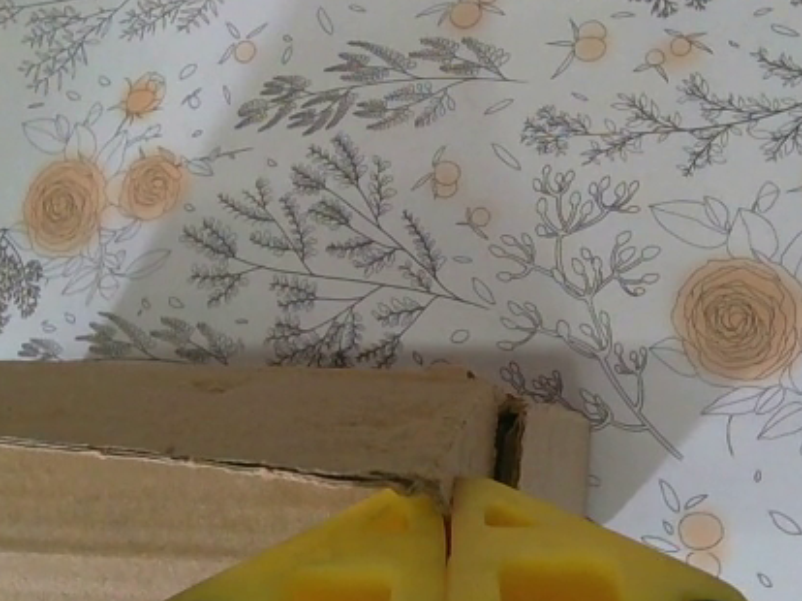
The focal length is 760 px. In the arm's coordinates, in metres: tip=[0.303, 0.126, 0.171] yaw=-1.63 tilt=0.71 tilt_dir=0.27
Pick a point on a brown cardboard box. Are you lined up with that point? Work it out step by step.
Brown cardboard box: at (8, 510)
Where the gripper would land if it went straight down: (575, 452)
Offset right in the image ≈ -0.070 m
Offset up in the image ≈ 0.000 m
Image right, in the arm's axes = (cos(yaw), sin(yaw)) = (cos(-1.63), sin(-1.63)) = (-0.059, -0.998)
Image up, in the arm's axes = (-sin(yaw), cos(yaw)) = (0.998, -0.059)
Move = offset right × image right + offset up × image up = -0.070 × (-0.059, -0.998) + 0.000 × (0.998, -0.059) = (0.004, 0.070) m
Goal = tip + move = (0.303, 0.126) + (0.004, 0.070) = (0.307, 0.196) m
Length of the move = √(0.004² + 0.070²) = 0.070 m
Lined up (within 0.02 m)? 0.070 ≥ 0.02, so no
